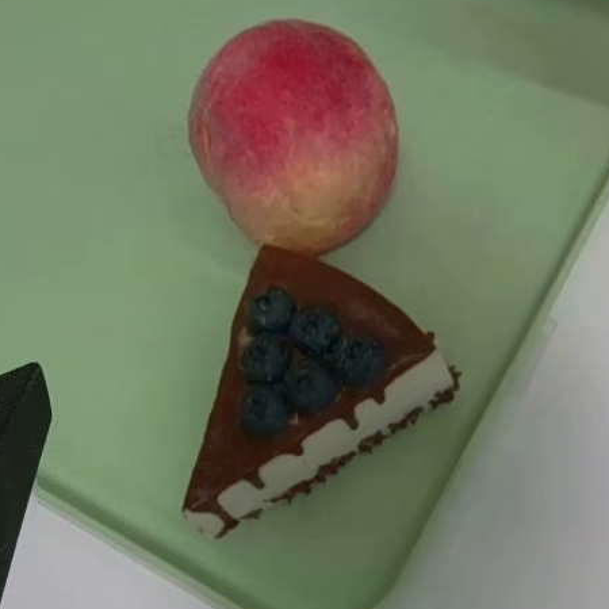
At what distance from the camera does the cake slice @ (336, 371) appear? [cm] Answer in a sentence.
The depth of the cake slice @ (336, 371) is 26.4 centimetres.
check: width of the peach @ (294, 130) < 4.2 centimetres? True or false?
False.
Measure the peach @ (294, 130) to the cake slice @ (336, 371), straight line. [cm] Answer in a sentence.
As the crow flies, the peach @ (294, 130) to the cake slice @ (336, 371) is 7.6 centimetres.
